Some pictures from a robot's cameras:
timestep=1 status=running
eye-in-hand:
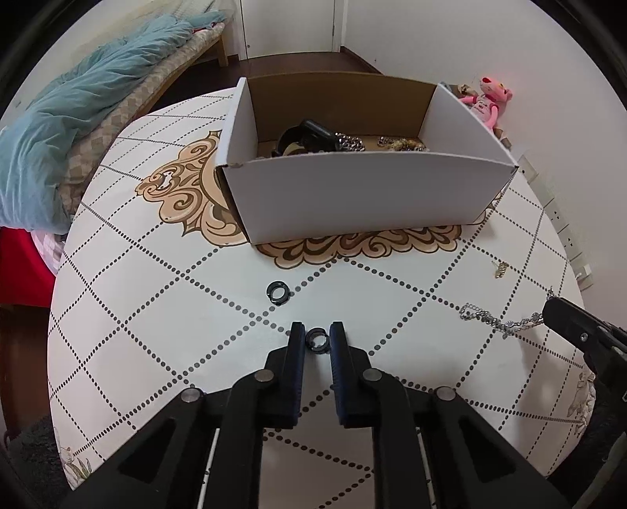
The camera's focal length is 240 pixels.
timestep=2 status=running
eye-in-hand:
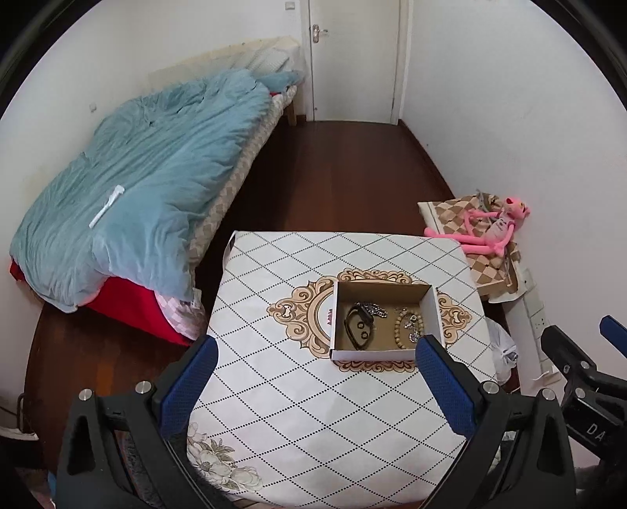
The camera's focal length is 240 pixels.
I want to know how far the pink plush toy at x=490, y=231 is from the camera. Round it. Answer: About 0.76 m
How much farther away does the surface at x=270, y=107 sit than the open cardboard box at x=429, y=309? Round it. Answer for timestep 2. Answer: About 0.71 m
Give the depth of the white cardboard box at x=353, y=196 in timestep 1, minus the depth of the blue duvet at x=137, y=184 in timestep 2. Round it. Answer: -0.33 m
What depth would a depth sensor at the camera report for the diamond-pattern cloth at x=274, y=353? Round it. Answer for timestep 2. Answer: About 0.40 m
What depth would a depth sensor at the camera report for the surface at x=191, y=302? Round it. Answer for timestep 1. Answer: About 0.14 m
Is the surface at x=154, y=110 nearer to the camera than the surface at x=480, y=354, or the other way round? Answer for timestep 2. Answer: The surface at x=480, y=354
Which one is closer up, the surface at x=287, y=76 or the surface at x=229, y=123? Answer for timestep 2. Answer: The surface at x=229, y=123
